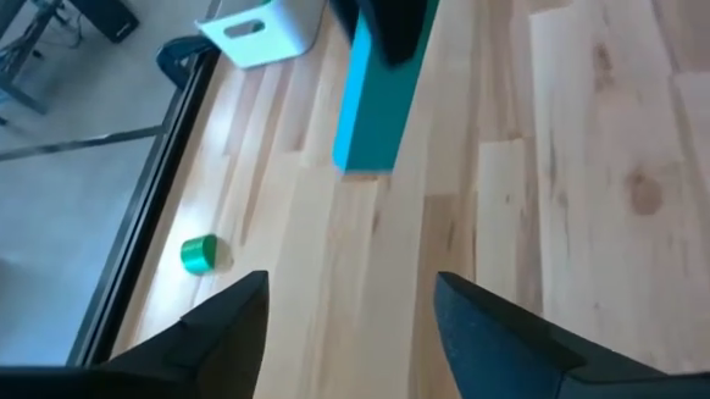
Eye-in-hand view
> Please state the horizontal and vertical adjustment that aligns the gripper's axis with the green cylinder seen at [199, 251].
Left 0.137 m, down 0.110 m.
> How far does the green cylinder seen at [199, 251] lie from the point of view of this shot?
0.405 m.
